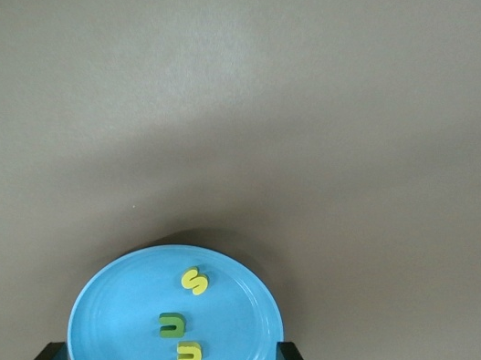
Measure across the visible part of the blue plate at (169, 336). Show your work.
Real size: about 19.5 cm
Endpoints: (68, 336), (282, 336)
Size in the image = 282 - 68 = 214 px
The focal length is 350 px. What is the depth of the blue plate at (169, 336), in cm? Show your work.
Depth = focal length * real size / size in the image = 350 * 19.5 / 214 = 31.9 cm
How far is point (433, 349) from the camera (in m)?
0.359
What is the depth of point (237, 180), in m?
0.305
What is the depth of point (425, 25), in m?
0.274
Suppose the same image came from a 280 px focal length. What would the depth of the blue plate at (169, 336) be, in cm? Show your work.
Depth = focal length * real size / size in the image = 280 * 19.5 / 214 = 25.5 cm
